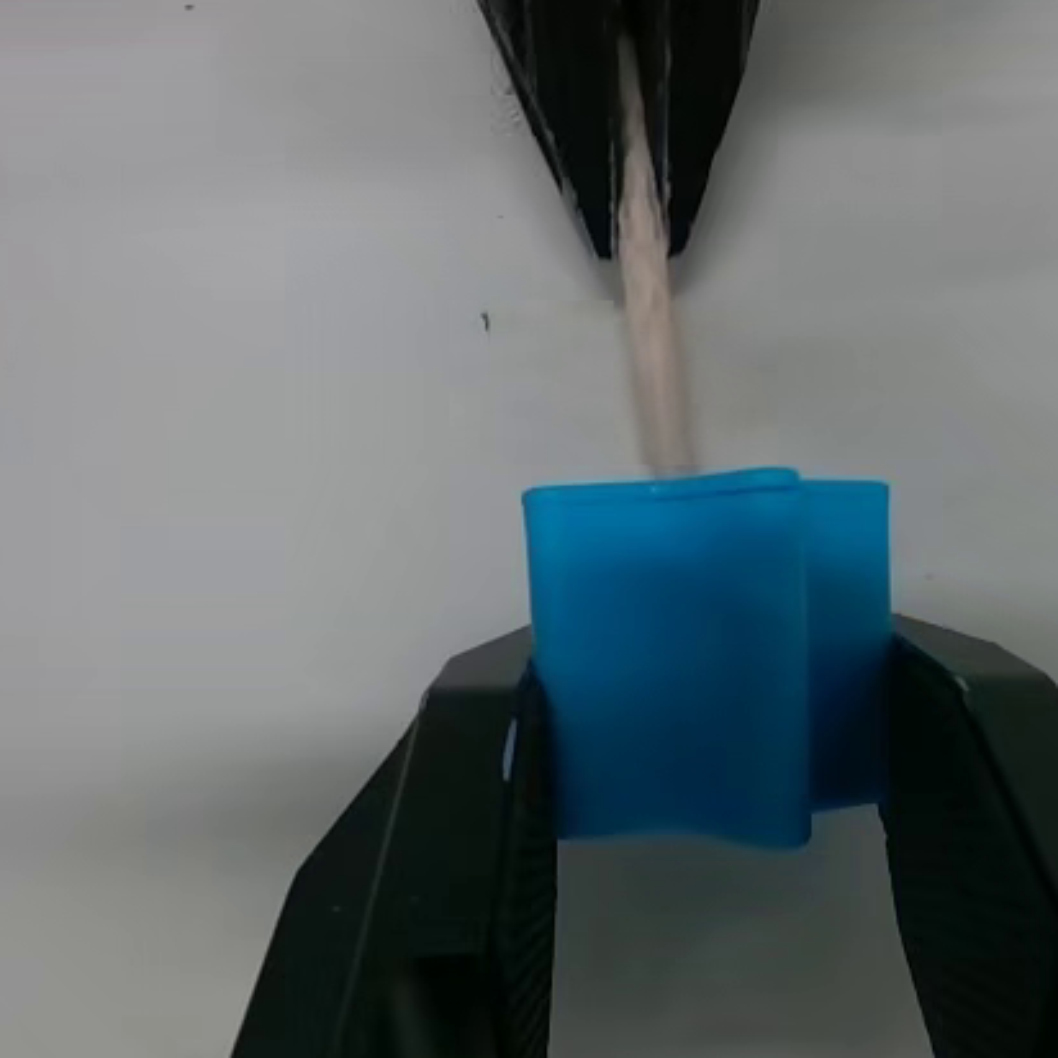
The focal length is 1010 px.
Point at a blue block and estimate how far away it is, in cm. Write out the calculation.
Pixel: (707, 607)
Edges: (705, 477), (712, 833)
Apparent size = √((712 - 705)² + (833 - 477)²) = 356 px
True size ≈ 2.9 cm
Distance from the camera = focal length × true size / apparent size = 1010 × 2.9 / 356 = 8.2 cm
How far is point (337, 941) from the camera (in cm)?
6.2
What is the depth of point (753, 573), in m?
0.079
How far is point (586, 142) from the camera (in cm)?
10.2
